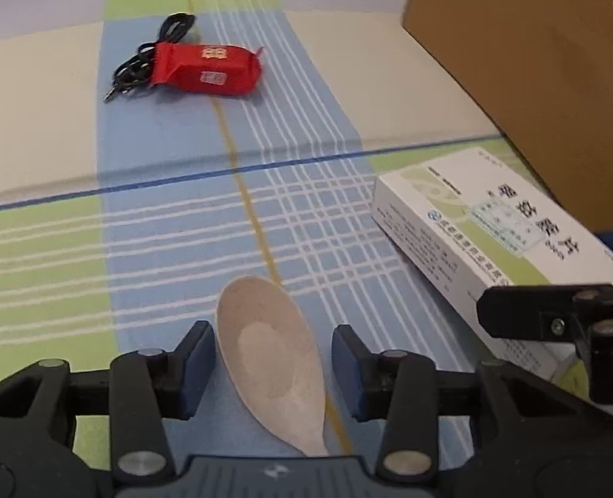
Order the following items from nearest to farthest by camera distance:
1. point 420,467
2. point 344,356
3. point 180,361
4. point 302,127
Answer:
point 420,467
point 180,361
point 344,356
point 302,127

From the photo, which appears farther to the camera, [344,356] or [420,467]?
[344,356]

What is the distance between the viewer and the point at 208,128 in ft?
0.77

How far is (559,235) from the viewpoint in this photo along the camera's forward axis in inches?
6.99

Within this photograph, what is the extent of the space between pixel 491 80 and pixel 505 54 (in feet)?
0.08

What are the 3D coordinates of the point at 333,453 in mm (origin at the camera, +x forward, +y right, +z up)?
(146, 10, -71)

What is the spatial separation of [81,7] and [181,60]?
0.15 metres

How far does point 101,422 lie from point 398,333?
121mm

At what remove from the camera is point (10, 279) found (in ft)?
0.53

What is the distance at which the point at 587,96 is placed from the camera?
8.35 inches

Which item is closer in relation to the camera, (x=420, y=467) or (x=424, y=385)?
(x=420, y=467)

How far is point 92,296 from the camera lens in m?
0.17

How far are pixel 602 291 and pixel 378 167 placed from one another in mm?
152

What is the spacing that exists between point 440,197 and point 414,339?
63 millimetres

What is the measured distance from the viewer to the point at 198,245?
0.19 m

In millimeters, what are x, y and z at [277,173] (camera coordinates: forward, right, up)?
(227, -14, 38)

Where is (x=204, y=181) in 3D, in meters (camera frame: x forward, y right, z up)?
(0.213, -0.049, 0.032)

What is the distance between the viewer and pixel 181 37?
0.871 feet

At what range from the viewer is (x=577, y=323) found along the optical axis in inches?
4.36

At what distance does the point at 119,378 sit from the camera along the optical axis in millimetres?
87

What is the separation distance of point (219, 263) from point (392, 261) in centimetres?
7.9

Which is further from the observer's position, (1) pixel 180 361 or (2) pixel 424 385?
(1) pixel 180 361

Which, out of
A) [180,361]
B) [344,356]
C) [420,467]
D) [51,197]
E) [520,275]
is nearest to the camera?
[420,467]
